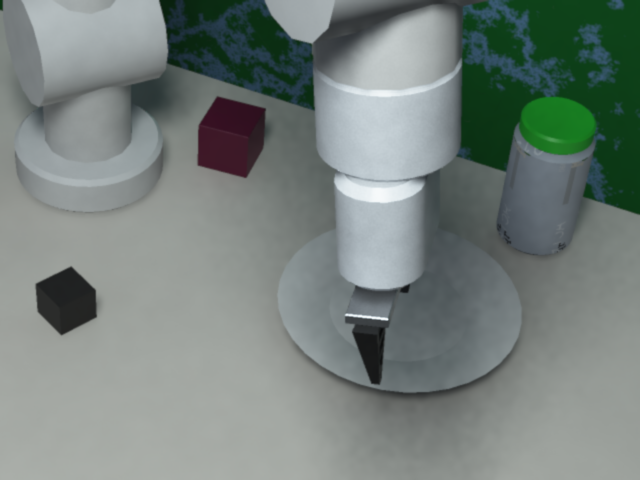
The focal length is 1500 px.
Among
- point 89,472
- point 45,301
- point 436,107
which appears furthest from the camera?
point 45,301

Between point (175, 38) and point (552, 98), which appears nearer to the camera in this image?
point (552, 98)

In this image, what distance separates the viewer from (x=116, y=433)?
106.8 centimetres

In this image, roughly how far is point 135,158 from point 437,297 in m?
0.276

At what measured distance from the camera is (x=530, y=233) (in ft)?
4.000

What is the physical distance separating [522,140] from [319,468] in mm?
313

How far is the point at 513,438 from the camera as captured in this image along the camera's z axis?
1091mm

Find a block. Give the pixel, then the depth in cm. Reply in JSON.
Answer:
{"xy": [231, 136], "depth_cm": 126.3}

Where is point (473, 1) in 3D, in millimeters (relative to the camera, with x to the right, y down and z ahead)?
(72, -112, 707)

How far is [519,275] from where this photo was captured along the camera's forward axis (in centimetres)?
122.1

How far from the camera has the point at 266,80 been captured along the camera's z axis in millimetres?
1819

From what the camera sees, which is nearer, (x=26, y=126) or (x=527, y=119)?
(x=527, y=119)

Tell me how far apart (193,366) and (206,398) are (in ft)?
0.109

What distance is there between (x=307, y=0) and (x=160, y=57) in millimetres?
528

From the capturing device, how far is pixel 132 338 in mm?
1138

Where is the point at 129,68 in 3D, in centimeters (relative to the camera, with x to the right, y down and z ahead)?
(-14.9, -13.4, 117.7)

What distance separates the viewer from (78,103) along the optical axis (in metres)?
1.194

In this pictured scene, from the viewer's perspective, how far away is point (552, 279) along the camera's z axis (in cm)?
122.0
